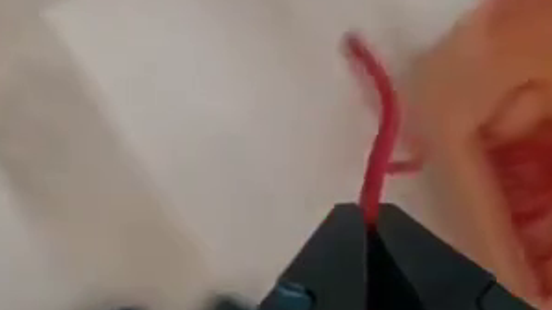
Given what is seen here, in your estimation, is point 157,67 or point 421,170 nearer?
point 157,67

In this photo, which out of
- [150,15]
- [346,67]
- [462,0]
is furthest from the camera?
[462,0]

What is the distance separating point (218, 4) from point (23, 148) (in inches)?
4.10

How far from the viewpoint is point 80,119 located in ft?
0.83

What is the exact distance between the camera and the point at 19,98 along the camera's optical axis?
0.812 ft

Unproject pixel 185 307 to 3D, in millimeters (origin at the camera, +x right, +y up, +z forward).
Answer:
(-37, -63, 254)

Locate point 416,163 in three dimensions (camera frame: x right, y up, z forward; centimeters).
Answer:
(6.8, -0.4, 28.8)

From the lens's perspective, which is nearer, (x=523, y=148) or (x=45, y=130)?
(x=45, y=130)

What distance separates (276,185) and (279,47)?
6.4 cm

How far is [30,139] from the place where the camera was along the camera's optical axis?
0.25 meters

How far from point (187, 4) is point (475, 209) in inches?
6.02

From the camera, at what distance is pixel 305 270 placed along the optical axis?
8.0 cm

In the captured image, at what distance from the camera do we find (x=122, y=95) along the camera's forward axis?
258 millimetres

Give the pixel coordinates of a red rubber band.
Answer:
(373, 161)

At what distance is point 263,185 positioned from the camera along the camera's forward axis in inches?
10.59

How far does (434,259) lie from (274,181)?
0.623 feet

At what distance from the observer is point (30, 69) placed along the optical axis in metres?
0.25

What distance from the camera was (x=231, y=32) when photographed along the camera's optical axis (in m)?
0.27
